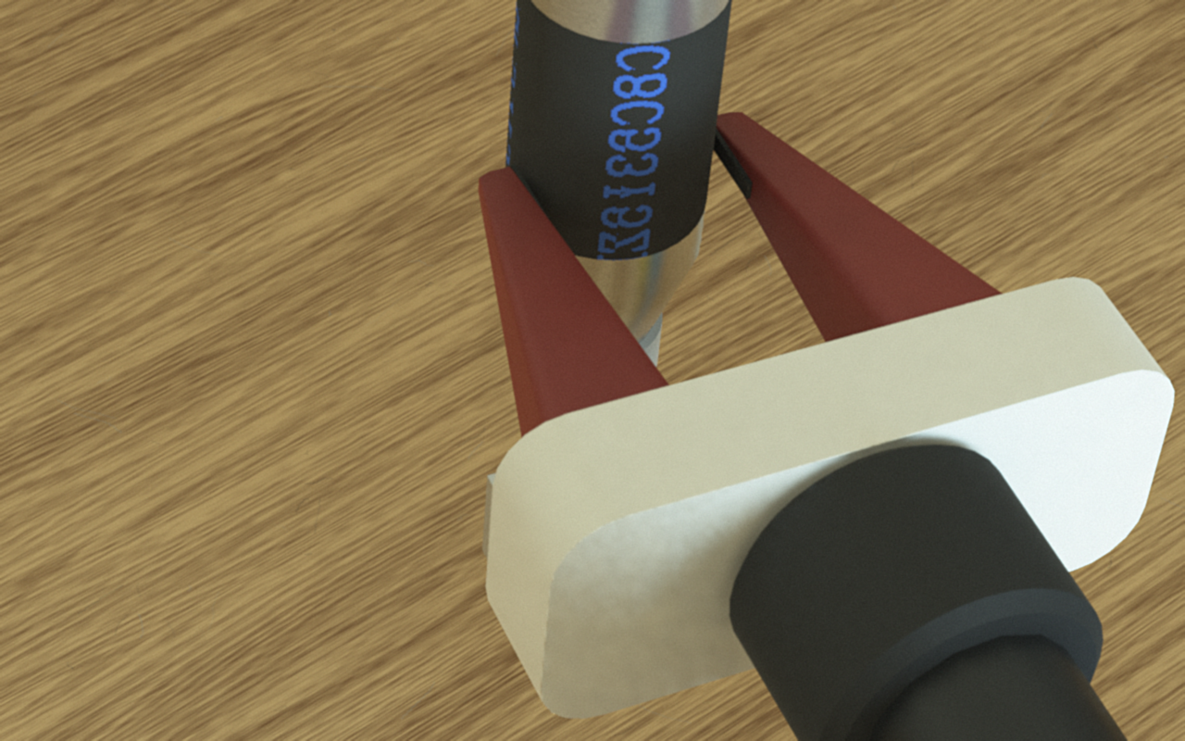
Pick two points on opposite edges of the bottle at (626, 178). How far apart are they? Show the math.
True size ≈ 3.9 cm
Opposite edges: (520, 171), (709, 184)
Apparent size = sqrt((709 - 520)^2 + (184 - 171)^2) = 189 px
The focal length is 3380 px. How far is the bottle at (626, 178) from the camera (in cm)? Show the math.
Depth = focal length * true size / apparent size = 3380 * 3.9 / 189 = 69.7 cm
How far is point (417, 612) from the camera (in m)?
1.05
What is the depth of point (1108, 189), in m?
1.18
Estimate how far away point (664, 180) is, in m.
0.68
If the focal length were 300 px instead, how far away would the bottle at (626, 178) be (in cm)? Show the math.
Depth = focal length * true size / apparent size = 300 * 3.9 / 189 = 6.2 cm
